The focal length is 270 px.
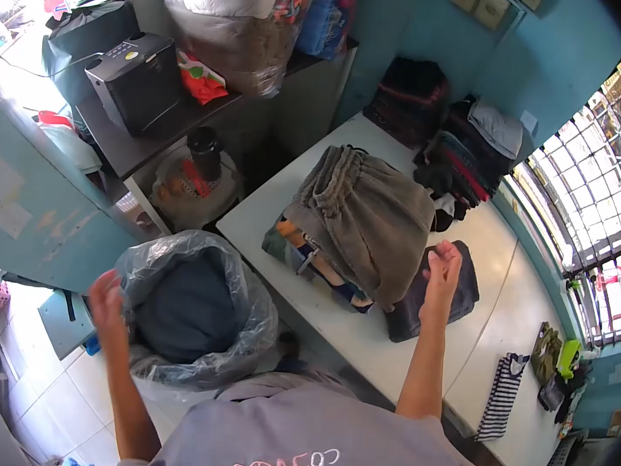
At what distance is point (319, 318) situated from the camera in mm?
593

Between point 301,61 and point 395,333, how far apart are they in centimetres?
72.9

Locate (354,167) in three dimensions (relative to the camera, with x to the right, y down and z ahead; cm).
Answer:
(7.9, -11.2, 45.2)

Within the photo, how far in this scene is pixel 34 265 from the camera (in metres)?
0.405

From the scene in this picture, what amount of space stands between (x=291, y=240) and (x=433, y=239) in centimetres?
47.1

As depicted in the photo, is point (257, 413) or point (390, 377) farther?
point (390, 377)

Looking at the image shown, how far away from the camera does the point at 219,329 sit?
0.462 metres

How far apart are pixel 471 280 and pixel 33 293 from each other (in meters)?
2.809

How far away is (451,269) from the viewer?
364mm

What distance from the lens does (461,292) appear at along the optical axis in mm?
623

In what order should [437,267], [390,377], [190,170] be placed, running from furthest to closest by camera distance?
[190,170] → [390,377] → [437,267]

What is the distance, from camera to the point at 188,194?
847 millimetres

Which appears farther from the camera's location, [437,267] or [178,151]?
[178,151]

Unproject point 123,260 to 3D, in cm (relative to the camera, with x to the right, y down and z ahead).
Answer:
(-36.0, 5.5, 42.0)

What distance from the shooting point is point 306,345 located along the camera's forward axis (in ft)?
3.838

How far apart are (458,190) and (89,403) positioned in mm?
1860

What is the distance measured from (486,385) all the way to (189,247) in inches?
37.56

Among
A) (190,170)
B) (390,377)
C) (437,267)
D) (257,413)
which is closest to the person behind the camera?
(257,413)

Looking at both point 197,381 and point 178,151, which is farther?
point 178,151

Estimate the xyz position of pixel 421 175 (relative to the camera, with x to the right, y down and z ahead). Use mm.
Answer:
(366, -182, 795)

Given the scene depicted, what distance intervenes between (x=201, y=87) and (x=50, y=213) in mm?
440

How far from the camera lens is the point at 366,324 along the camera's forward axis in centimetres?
59.5

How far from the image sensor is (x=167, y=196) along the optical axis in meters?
0.818
